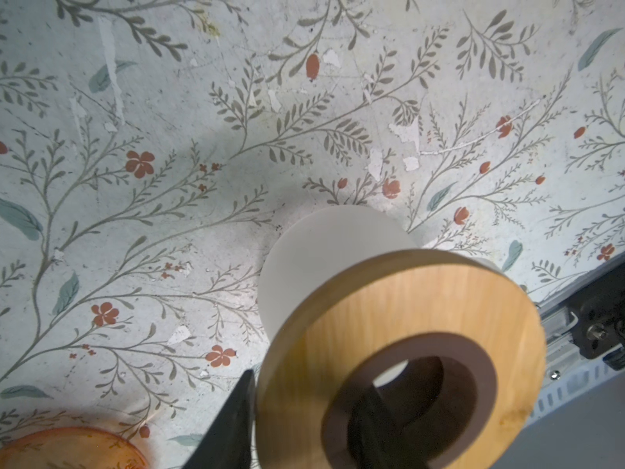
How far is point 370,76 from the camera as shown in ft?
0.481

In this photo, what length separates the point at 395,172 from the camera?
0.545 ft

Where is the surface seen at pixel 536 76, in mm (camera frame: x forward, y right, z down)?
(167, 137, -91)

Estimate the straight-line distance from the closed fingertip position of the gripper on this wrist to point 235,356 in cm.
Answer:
10.3

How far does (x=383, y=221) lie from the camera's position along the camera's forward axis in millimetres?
163

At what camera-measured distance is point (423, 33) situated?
0.479 feet

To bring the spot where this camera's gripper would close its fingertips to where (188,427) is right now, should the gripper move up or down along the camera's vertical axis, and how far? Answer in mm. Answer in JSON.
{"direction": "down", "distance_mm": 82}

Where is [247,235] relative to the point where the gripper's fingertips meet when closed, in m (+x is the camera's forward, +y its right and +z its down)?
(0.064, -0.035, -0.050)

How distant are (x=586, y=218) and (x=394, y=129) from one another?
175 millimetres

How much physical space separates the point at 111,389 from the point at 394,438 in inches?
7.49

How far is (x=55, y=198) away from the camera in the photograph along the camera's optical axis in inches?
5.13

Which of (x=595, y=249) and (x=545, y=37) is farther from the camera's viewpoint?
(x=595, y=249)

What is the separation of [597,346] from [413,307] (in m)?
0.292

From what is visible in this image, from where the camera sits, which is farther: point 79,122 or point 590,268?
point 590,268

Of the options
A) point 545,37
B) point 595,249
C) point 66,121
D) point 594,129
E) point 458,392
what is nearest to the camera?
point 458,392

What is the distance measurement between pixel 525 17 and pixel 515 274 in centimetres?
15.9

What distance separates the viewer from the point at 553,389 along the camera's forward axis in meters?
0.264

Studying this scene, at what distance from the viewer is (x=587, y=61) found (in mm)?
171

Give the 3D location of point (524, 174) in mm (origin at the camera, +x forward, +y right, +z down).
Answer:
(186, 144, -39)

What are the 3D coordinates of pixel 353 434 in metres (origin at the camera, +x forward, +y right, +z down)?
(0.081, 0.012, 0.057)

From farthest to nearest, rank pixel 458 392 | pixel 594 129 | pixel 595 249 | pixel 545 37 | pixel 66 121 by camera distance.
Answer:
pixel 595 249
pixel 594 129
pixel 545 37
pixel 66 121
pixel 458 392

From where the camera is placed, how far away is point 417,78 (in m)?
0.152

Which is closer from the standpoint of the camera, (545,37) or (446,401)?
(446,401)

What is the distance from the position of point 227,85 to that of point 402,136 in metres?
0.103

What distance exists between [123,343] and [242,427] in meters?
0.134

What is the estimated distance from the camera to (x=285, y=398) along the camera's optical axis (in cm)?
7.1

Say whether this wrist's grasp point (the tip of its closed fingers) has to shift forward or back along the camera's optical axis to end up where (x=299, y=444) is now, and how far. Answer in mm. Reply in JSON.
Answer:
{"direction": "back", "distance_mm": 18}
